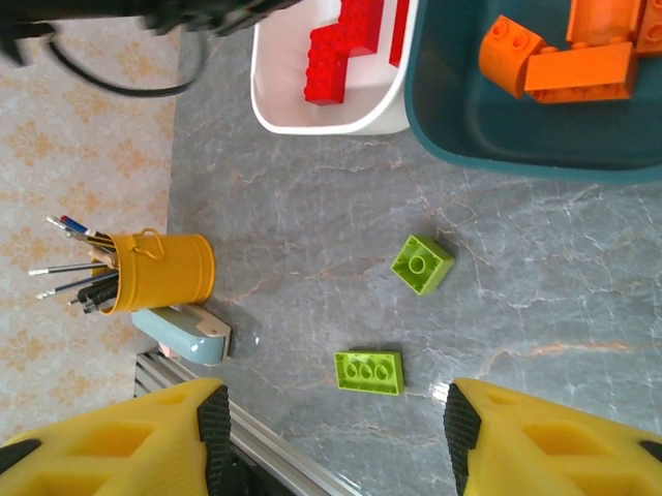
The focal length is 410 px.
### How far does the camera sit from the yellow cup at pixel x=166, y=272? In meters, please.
~0.465 meters.

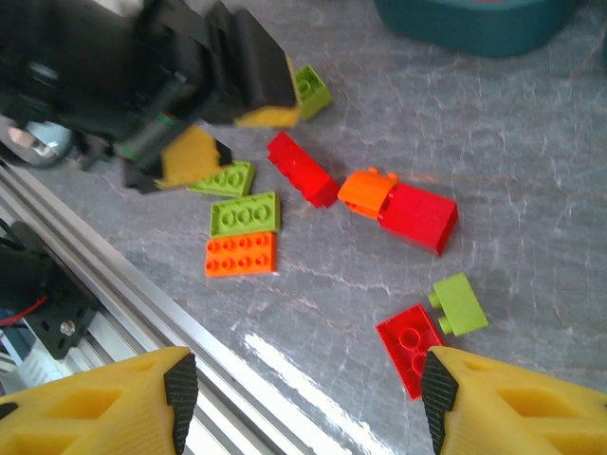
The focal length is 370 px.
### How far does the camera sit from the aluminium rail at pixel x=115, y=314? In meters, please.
~0.358 meters.

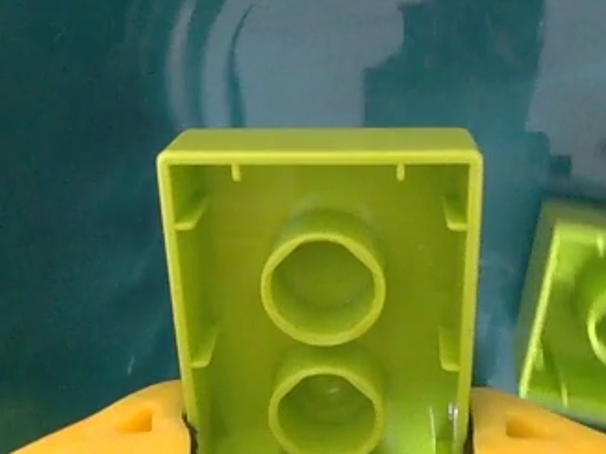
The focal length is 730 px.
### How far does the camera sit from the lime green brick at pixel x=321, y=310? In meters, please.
~0.087 meters.

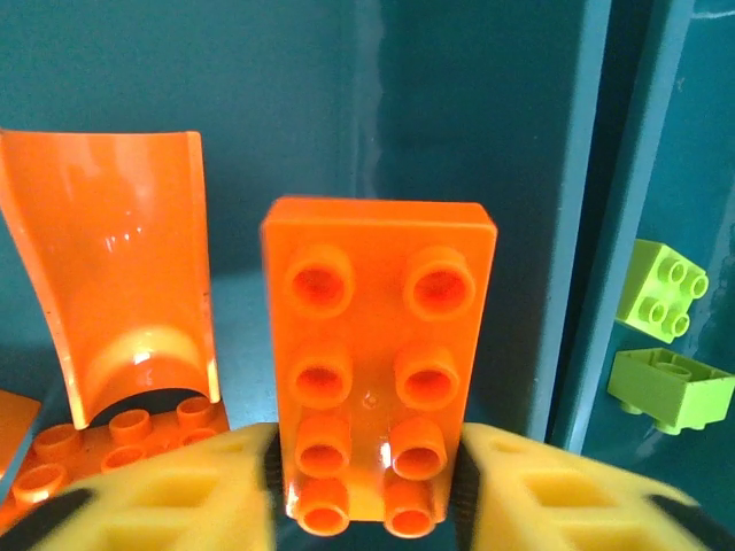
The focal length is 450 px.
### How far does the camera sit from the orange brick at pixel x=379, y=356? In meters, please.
~0.073 meters.

